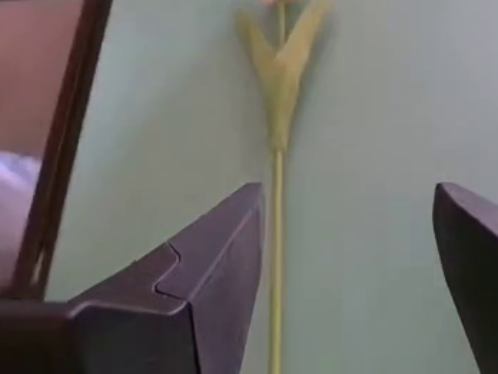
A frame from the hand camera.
best vertical move in the frame to get away from the green stem at pixel (276, 324): up
In the image, the sideways direction away from the green stem at pixel (276, 324) for the gripper is right.
